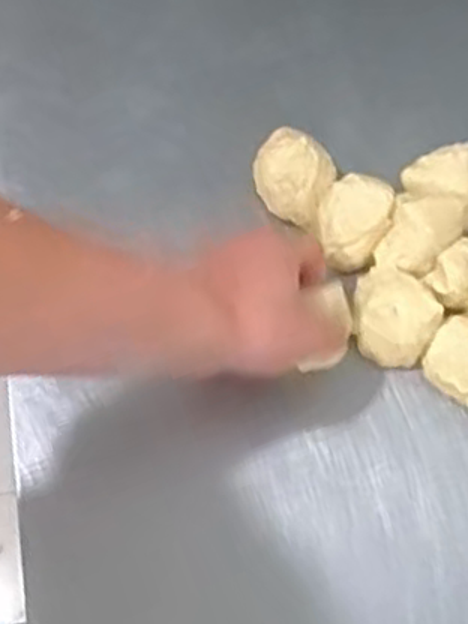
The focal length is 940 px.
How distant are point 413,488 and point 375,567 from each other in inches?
2.15

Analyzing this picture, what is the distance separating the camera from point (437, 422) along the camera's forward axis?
60.6 centimetres

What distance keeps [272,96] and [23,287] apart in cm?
34.8

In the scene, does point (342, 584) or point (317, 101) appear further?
point (317, 101)

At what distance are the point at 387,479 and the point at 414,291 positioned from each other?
120mm

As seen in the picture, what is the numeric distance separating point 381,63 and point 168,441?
33.0 cm

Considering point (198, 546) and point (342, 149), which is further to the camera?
point (342, 149)

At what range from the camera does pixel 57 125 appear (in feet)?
2.24

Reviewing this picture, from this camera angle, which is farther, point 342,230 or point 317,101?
point 317,101

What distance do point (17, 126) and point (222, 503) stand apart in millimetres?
306

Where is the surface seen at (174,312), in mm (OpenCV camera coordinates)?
(-30, 0, 475)

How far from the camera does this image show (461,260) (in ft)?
2.03

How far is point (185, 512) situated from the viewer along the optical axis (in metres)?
0.61

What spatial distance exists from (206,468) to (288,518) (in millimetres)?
61

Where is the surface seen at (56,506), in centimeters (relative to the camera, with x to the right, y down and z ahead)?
(-11.2, 12.2, 59.4)

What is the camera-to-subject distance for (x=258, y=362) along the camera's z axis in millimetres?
516

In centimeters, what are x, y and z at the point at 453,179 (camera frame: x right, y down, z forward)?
(14.8, -9.0, 63.9)

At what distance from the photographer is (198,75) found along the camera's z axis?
69.9cm

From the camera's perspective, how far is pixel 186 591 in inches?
23.65

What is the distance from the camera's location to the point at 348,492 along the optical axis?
1.997ft

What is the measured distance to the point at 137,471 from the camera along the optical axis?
0.61 metres
